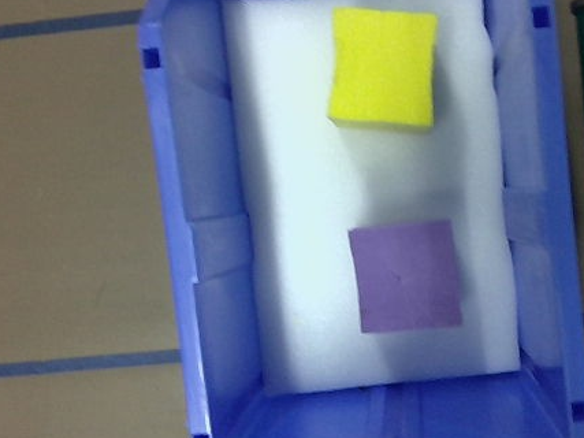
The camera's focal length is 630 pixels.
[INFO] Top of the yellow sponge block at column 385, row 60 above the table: 9.5 centimeters
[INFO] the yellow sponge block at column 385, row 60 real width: 5.3 centimeters
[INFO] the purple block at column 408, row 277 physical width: 5.6 centimeters
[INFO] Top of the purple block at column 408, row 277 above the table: 9.4 centimeters
